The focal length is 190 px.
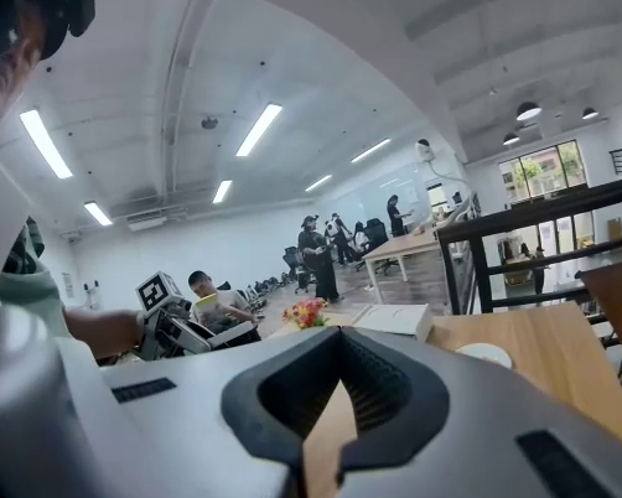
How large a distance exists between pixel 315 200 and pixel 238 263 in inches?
145.66

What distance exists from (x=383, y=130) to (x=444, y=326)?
595.8cm

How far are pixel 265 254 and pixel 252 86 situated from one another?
4.749 m

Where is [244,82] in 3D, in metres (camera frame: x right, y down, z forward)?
(-1.096, -2.446, 2.200)

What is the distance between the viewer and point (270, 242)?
636.8 centimetres

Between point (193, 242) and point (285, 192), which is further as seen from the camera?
point (285, 192)

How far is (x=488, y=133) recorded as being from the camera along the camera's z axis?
3900 millimetres

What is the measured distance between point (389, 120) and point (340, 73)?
2559 millimetres

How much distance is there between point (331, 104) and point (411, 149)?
278.3cm

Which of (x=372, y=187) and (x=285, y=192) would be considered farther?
(x=285, y=192)

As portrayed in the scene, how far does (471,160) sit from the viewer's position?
15.070 ft

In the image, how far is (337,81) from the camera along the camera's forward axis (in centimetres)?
260.0

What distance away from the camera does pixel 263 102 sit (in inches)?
108.92

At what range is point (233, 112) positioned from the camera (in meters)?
2.789

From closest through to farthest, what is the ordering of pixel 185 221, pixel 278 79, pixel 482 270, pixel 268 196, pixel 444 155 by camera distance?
pixel 482 270
pixel 278 79
pixel 444 155
pixel 185 221
pixel 268 196

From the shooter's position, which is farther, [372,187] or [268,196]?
[268,196]

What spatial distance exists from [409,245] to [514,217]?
1405mm

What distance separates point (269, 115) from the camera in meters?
2.097

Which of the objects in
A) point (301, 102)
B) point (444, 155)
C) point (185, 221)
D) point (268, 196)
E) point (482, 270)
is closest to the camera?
point (482, 270)

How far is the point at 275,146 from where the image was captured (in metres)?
4.412

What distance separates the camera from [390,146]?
15.890 feet

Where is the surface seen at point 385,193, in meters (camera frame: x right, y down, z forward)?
(2.264, -1.696, 5.258)

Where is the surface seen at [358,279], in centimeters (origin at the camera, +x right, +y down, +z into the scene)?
(102.8, 67.4, 397.3)
